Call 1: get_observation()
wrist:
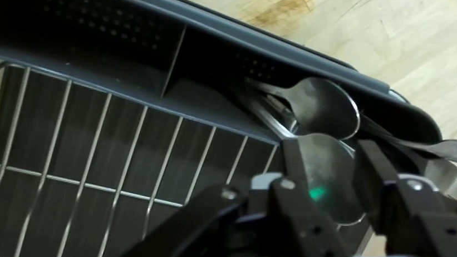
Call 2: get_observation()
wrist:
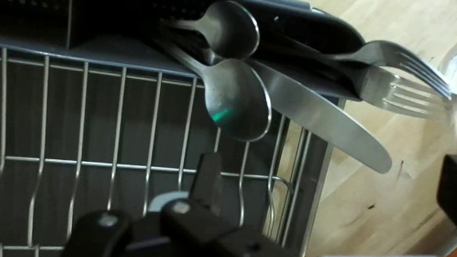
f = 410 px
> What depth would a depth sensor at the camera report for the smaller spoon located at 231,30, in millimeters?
approximately 236mm
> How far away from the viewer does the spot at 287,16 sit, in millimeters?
approximately 273mm
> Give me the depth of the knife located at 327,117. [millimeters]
approximately 227mm
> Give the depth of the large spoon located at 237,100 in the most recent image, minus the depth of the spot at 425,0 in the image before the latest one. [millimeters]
-180mm
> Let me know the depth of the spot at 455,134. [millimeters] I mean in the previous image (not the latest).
approximately 465mm
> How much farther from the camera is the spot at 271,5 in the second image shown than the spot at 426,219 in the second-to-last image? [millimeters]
155mm
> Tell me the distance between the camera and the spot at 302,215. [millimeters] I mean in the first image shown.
approximately 103mm
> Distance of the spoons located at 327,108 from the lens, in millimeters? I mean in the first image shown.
approximately 241mm
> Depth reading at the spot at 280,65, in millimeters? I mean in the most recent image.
approximately 312mm
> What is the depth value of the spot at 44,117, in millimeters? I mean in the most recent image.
approximately 357mm
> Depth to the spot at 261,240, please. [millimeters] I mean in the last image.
approximately 93mm
